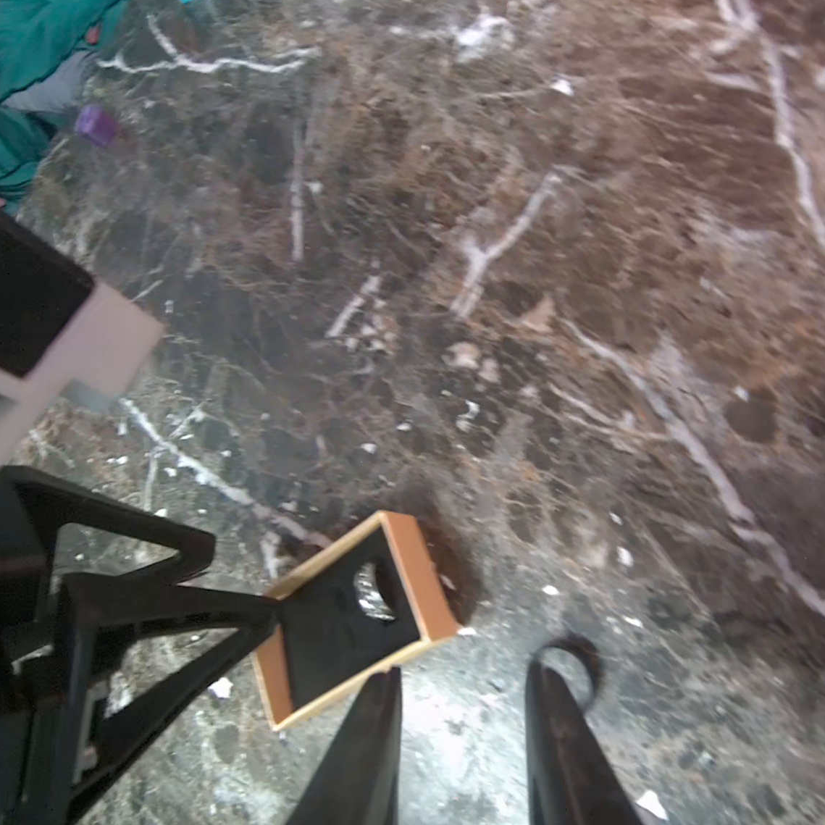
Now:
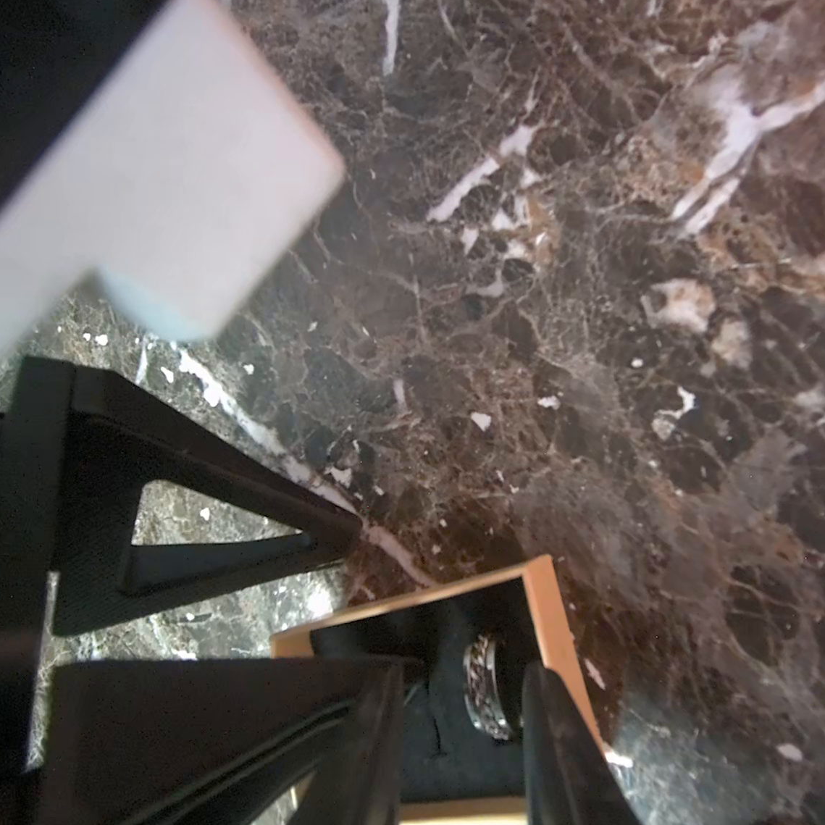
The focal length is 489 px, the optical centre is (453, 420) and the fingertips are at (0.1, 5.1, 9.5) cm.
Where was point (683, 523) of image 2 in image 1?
[480, 476]
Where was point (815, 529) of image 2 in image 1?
[541, 459]
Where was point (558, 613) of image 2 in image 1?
[415, 543]
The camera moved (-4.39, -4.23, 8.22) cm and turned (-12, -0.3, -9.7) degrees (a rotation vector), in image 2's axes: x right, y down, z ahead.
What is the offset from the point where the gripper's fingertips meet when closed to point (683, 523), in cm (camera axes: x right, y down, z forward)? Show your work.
In image 1: (480, 476)
Lens distortion: small
Without the rotation = (480, 476) rotated by (12, 0.3, 9.7) degrees = (481, 378)
Shift in x = 481 − 683 = -202 px
Pixels from centre = 481 − 453 = 28 px
Depth = (focal length × move right − pixels from centre × move ahead) ÷ shift = (489 × (-4.39) − 28 × 8.22) ÷ (-202) = (-2146.71 − 230.16) ÷ (-202) = -2376.87 ÷ (-202) = 11.8 cm
Right of the camera ≈ 5.6 cm
Down from the camera ≈ 2.3 cm
From the fingertips = (right, down, depth) − fingertips = (5.6, 2.3, 11.8) − (0.1, 5.1, 9.5) = (5.5, -2.8, 2.3) cm
Between the fingers? no
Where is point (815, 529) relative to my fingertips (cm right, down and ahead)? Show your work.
In image 1: (541, 459)
Lens distortion: small
Without the rotation = (541, 459) rotated by (12, 0.3, 9.7) degrees = (545, 371)
Shift in x = 545 − 815 = -270 px
Pixels from centre = 545 − 453 = 92 px
Depth = (focal length × move right − pixels from centre × move ahead) ÷ shift = (489 × (-4.39) − 92 × 8.22) ÷ (-270) = (-2146.71 − 756.24) ÷ (-270) = -2902.95 ÷ (-270) = 10.8 cm
Right of the camera ≈ 8.0 cm
Down from the camera ≈ 2.2 cm
From the fingertips = (right, down, depth) − fingertips = (8.0, 2.2, 10.8) − (0.1, 5.1, 9.5) = (7.9, -2.9, 1.3) cm
Between the fingers? no
